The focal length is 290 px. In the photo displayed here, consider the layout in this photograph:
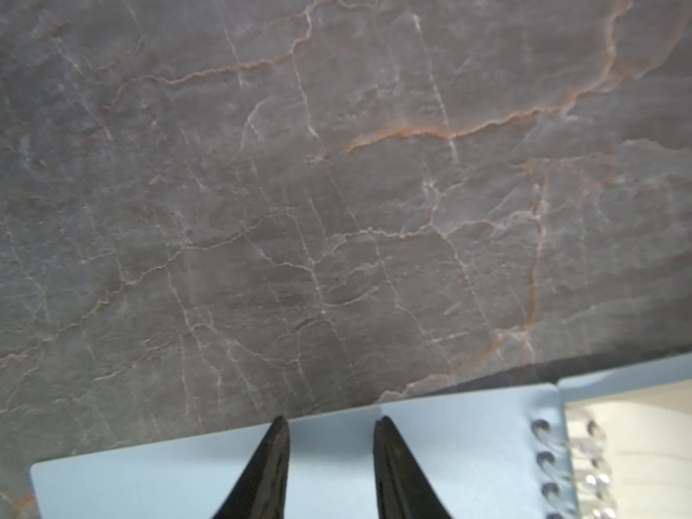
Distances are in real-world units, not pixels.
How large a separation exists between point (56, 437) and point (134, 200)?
85 millimetres

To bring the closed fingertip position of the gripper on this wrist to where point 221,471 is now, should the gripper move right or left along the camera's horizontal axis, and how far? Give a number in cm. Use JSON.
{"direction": "left", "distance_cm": 3.9}

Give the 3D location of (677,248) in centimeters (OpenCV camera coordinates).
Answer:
(10.0, -0.3, 9.3)

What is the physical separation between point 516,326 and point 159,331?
0.118 meters

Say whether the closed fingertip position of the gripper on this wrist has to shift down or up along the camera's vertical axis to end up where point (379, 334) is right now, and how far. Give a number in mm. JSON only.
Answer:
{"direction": "up", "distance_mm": 28}

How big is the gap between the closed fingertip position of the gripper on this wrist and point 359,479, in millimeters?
20

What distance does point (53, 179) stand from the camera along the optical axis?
0.094 meters

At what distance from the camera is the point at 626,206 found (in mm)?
92

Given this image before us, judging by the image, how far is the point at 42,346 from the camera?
9.7cm

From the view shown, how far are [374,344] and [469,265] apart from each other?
0.038 meters

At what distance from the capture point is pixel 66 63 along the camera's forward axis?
0.092 meters

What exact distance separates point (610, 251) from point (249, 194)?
0.374 ft

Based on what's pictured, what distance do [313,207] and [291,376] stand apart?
0.053 metres

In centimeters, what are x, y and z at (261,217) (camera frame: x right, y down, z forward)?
(-2.8, -1.3, 9.4)

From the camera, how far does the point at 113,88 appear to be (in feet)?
0.302

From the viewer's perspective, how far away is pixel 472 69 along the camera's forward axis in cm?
9.1

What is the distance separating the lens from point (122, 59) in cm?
9.1

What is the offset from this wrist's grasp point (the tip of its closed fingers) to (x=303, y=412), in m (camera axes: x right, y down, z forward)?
(-0.010, -0.003, 0.002)

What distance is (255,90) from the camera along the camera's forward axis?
0.301 feet

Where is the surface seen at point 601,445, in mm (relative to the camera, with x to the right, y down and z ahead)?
(81, 55, 95)

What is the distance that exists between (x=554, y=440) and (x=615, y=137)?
0.090 m

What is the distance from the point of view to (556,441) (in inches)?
3.76
